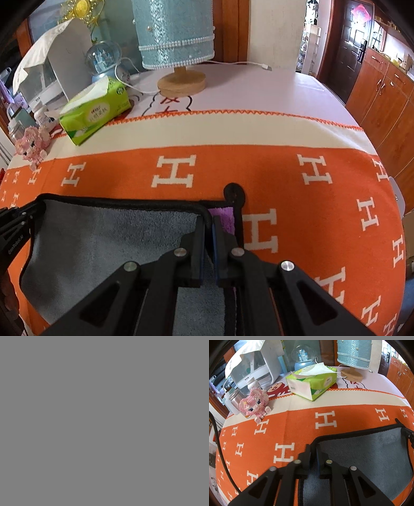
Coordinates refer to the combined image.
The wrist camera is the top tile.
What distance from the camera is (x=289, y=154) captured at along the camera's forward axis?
0.616 feet

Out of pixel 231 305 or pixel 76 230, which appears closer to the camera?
pixel 231 305

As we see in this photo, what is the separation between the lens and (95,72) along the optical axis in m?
0.28

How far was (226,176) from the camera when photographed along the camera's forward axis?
174 mm

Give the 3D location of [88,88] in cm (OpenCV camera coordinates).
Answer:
(-23.0, -16.0, 22.2)

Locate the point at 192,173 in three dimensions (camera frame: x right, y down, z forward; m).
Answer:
(-0.017, 0.005, 0.179)

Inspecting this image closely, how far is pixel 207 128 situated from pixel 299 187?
14.1cm

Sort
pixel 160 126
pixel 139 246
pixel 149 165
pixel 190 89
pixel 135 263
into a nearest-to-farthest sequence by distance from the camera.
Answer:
pixel 135 263 < pixel 139 246 < pixel 149 165 < pixel 160 126 < pixel 190 89

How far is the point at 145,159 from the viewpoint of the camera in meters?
0.20

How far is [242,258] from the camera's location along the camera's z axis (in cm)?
6.9

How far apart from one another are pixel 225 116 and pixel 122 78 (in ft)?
0.90

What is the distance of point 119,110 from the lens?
25.6 cm

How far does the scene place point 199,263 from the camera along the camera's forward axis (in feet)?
0.23

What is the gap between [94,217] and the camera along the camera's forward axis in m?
0.14

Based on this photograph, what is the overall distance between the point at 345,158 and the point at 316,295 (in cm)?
22.7

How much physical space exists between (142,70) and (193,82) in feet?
0.85

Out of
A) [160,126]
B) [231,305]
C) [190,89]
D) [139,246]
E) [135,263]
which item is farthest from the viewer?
[190,89]

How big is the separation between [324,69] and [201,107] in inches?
119.66

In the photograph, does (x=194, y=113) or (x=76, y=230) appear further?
(x=194, y=113)

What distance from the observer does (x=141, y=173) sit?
18.4 centimetres

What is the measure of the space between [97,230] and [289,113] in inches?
12.68

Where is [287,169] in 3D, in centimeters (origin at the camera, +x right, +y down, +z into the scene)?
(9.5, 0.1, 17.5)

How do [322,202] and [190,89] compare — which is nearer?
[322,202]
